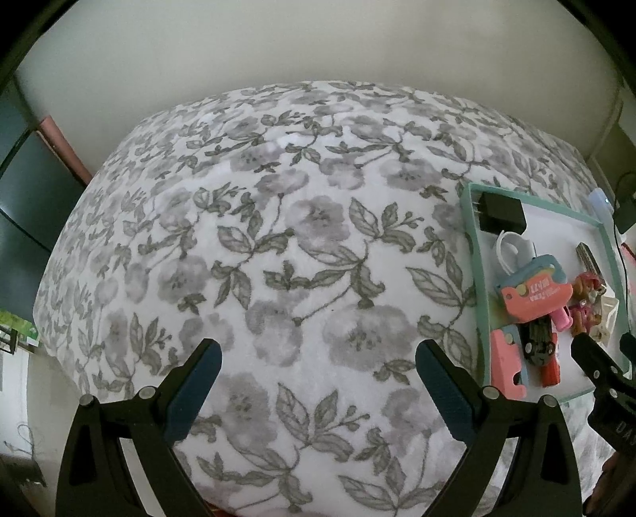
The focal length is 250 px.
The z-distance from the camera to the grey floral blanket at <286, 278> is 9.0 in.
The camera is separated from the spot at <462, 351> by 7.1 in.
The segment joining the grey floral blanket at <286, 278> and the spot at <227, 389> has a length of 4.6 in.
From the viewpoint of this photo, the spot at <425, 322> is 7.7 in away.
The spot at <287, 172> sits 11.4 in from the camera.
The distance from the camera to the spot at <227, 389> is 7.5 in.
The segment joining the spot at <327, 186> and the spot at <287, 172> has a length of 2.4 in.
